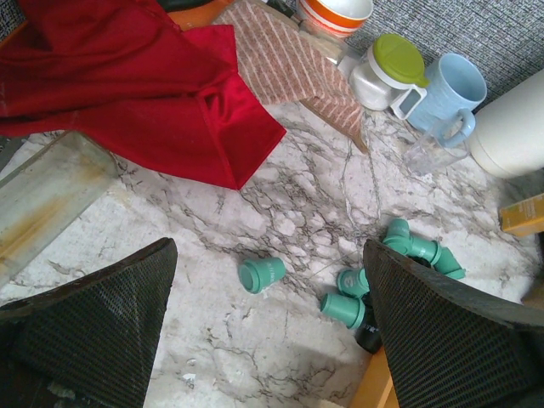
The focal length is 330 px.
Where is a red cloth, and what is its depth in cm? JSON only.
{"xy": [106, 70], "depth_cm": 38.0}
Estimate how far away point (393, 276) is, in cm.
11.3
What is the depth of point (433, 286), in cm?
9.0
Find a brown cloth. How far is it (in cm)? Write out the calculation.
Pixel: (282, 68)
Endpoints: (270, 104), (321, 56)
Span in the image = sqrt((321 - 270)^2 + (104 - 56)^2) = 70 px
True span: about 9.4 cm
Distance from the camera = focal length * true span / span in the image = 330 * 9.4 / 70 = 44.3 cm
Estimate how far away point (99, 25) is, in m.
0.39
